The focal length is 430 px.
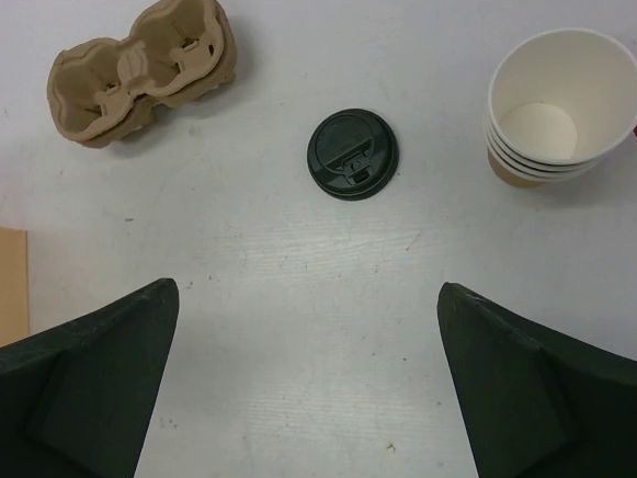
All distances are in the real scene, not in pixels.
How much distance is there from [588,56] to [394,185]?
18.8 centimetres

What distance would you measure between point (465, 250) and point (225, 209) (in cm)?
25.1

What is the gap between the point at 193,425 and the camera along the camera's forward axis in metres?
0.456

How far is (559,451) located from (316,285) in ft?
1.179

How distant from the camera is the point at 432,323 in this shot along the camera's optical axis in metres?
0.400

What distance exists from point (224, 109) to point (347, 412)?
346 mm

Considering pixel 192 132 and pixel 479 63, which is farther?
pixel 192 132

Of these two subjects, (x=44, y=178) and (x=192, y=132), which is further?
(x=44, y=178)

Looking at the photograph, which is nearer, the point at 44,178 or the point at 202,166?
the point at 202,166

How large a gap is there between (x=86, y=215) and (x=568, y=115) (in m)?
0.519

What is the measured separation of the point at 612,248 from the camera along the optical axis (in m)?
0.364

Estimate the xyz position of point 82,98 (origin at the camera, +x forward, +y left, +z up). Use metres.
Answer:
(0.488, 0.271, 0.162)

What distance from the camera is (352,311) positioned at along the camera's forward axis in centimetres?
42.1

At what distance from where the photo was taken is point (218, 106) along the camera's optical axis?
0.483 metres

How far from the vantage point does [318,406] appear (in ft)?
1.384

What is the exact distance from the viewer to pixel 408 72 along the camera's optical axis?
1.402 feet

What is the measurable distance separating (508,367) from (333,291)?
0.333 m

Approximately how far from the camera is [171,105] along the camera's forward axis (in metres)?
0.452

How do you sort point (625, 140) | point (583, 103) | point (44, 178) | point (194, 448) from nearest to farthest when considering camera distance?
1. point (583, 103)
2. point (625, 140)
3. point (194, 448)
4. point (44, 178)

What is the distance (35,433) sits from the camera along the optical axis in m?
0.073

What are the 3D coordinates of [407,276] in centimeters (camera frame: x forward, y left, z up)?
(41.0, -8.4, -3.6)

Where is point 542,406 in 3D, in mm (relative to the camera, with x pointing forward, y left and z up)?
(83, -43, -32)

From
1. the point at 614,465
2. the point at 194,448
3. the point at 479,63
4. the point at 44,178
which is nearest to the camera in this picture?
the point at 614,465
